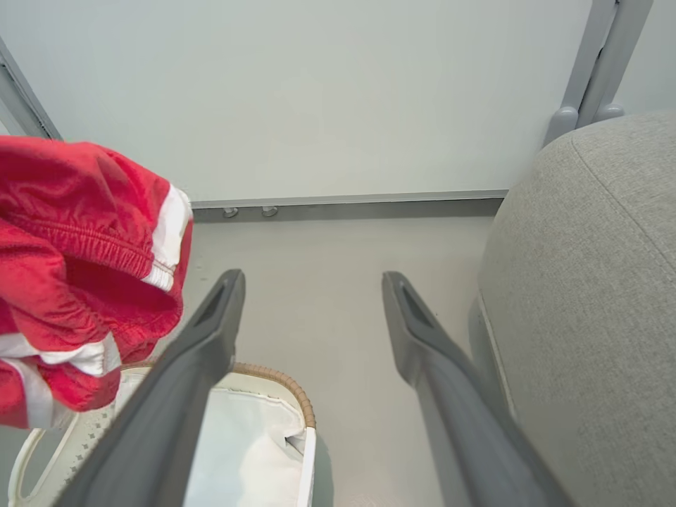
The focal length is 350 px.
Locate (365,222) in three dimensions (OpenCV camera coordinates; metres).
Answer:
(0.059, -0.069, 0.778)

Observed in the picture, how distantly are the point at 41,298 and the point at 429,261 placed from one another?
0.614 metres

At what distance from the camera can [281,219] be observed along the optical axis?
814mm

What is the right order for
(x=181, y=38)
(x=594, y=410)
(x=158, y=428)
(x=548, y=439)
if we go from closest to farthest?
(x=158, y=428) < (x=594, y=410) < (x=548, y=439) < (x=181, y=38)

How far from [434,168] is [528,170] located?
0.288m

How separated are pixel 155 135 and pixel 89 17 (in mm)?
211

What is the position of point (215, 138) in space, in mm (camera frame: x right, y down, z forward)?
(-236, -222, 644)

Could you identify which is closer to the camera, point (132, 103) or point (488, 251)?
point (488, 251)

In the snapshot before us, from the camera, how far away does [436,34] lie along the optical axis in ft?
1.687

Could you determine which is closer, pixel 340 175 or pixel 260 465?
pixel 260 465

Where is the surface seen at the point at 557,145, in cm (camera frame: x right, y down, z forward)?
(21.6, -10.7, 36.2)

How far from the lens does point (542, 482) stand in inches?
2.17

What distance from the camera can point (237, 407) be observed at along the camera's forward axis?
1.369 ft

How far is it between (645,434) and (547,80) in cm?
52.5

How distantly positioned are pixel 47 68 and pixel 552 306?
0.837 meters

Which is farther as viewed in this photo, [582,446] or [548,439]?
[548,439]

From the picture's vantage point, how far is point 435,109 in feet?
1.936

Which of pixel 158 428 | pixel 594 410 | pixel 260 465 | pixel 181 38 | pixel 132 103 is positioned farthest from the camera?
pixel 132 103

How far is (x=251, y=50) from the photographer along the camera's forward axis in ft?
1.756

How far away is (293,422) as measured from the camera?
0.366 meters

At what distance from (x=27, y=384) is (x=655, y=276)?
365 millimetres

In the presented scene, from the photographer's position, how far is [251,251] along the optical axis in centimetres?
74.1

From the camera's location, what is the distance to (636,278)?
236 millimetres
